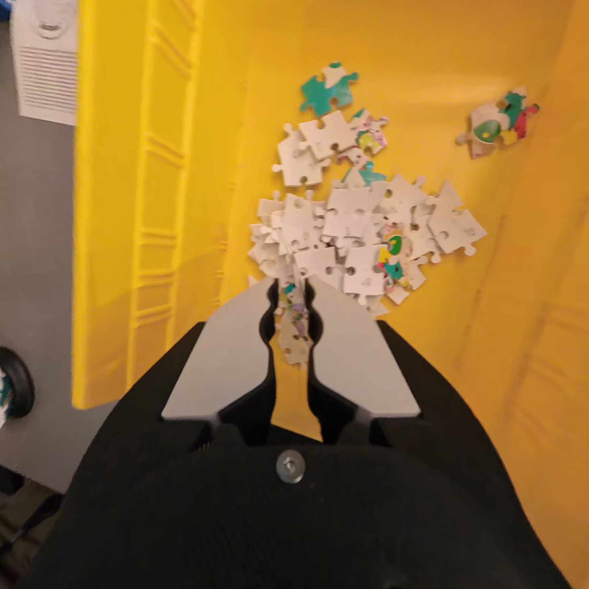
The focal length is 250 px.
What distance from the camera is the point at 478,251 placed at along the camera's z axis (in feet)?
0.51

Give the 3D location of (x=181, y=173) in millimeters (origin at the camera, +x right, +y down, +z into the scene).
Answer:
(-67, -72, 146)

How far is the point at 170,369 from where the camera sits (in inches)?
3.00

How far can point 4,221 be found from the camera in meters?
0.26

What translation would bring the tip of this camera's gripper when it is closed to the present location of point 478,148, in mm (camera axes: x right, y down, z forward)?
(110, -79, 2)

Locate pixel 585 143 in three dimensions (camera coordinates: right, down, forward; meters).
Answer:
(0.127, -0.066, 0.107)

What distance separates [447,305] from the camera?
0.540 feet

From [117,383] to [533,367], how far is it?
0.21 meters

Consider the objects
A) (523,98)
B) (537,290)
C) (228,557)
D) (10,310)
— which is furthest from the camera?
(10,310)

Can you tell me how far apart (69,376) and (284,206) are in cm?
30.1

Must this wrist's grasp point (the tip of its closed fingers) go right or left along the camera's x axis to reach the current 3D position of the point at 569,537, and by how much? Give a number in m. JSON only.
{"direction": "right", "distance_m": 0.095}

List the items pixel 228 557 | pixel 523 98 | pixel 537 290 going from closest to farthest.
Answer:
1. pixel 228 557
2. pixel 537 290
3. pixel 523 98

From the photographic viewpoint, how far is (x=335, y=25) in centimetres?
15.8

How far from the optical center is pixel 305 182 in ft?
0.58

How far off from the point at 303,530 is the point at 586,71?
0.685ft

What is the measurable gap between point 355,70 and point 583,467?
224 mm

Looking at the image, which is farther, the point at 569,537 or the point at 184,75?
the point at 184,75

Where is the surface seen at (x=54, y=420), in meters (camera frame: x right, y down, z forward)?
(-0.280, 0.147, 0.289)

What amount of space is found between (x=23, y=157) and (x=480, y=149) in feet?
1.29

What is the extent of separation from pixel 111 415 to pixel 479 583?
0.264 ft

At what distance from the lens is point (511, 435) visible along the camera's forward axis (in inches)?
4.50

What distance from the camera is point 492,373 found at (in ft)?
0.44

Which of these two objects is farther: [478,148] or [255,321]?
[478,148]

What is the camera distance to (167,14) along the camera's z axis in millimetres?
118

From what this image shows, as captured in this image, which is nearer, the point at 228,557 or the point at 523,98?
the point at 228,557

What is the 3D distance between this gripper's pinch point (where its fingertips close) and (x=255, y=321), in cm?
5.4

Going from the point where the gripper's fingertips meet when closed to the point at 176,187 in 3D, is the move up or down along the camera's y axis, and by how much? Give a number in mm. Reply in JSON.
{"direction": "up", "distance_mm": 56}
